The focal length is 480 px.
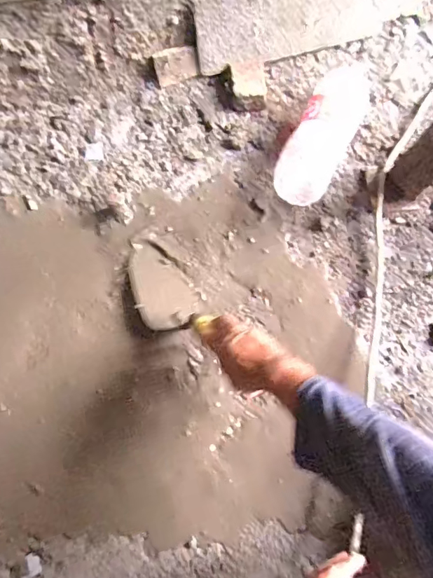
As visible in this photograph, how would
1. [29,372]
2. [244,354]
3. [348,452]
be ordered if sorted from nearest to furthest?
[348,452]
[244,354]
[29,372]

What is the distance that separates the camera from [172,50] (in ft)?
2.774

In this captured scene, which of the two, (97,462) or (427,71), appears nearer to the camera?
(97,462)

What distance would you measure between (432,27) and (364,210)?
0.488 metres

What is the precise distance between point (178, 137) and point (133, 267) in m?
0.280

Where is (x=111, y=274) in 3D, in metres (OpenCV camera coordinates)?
(-0.165, -0.022, 0.766)

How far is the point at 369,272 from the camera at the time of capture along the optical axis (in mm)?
745

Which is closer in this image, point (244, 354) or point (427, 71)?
point (244, 354)

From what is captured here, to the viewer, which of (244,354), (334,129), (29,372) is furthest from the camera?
(334,129)

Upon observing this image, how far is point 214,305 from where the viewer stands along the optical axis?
747mm

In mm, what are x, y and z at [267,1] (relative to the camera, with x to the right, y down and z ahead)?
(90, -507, 830)

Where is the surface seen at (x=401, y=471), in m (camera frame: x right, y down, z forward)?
(0.140, 0.138, 0.355)

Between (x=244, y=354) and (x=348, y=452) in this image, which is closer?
(x=348, y=452)

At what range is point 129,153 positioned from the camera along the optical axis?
2.834ft

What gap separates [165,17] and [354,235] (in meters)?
0.486

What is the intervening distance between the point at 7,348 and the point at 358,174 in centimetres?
64.2

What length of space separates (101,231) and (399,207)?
50.2cm

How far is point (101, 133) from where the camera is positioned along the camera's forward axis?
34.04 inches

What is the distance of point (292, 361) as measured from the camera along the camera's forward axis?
51.7cm

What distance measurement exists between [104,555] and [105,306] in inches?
13.29

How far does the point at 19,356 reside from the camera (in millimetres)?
723

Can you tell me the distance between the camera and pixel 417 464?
348 millimetres

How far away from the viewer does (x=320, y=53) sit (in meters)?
0.938
